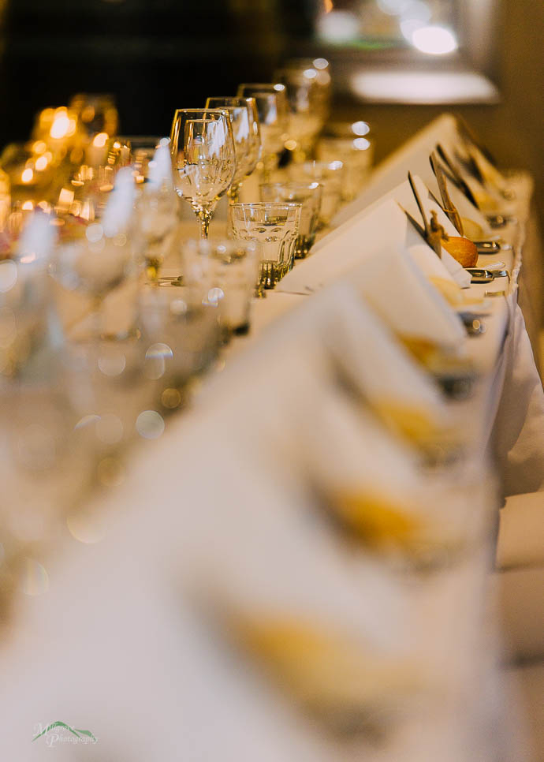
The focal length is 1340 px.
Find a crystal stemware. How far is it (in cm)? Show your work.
Pixel: (202, 159)
Edge pixels: (200, 109), (205, 237)
Size in the image = sqrt((205 - 200)**2 + (237 - 109)**2) = 128 px
Physical size ~ 17.3 cm
Distance from the camera = focal length * physical size / size in the image = 1340 * 17.3 / 128 = 181.1 cm
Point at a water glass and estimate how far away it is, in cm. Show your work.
Pixel: (224, 277)
Edge pixels: (206, 240), (248, 330)
Size in the image = sqrt((248 - 206)**2 + (330 - 240)**2) = 99 px
Physical size ~ 10.3 cm
Distance from the camera = focal length * physical size / size in the image = 1340 * 10.3 / 99 = 139.4 cm
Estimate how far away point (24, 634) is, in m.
1.08
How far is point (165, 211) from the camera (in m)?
1.66
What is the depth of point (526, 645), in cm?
152.2
